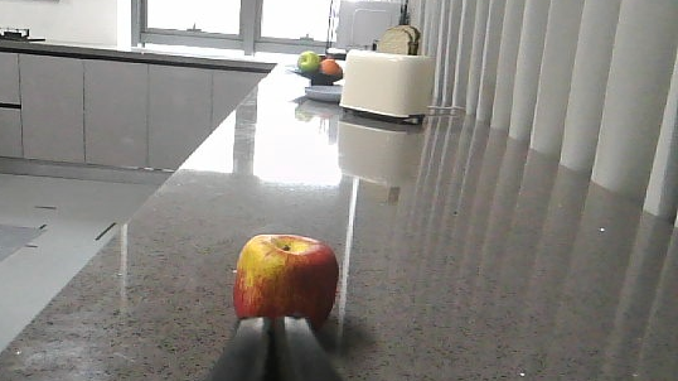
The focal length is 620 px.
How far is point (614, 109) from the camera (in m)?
1.00
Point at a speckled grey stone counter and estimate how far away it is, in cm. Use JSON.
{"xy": [500, 351], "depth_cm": 43.1}
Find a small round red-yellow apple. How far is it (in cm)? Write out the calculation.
Pixel: (286, 281)
Endpoints: (234, 273), (337, 285)
Size in pixels = √((337 − 234)² + (285 − 273)²) = 104 px
Actual size ≈ 7.1 cm
Depth = focal length × actual size ÷ size in pixels = 620 × 7.1 ÷ 104 = 42.3 cm
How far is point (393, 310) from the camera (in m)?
0.48
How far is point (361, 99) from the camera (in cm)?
166.9
